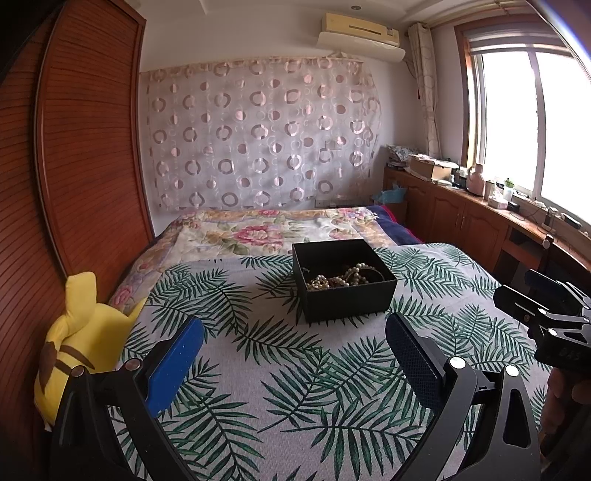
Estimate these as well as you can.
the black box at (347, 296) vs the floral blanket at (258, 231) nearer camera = black box
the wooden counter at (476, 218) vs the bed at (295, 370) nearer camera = bed
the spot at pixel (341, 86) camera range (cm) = 170
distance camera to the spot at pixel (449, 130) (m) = 1.55
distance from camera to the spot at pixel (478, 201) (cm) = 112
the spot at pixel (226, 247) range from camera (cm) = 107
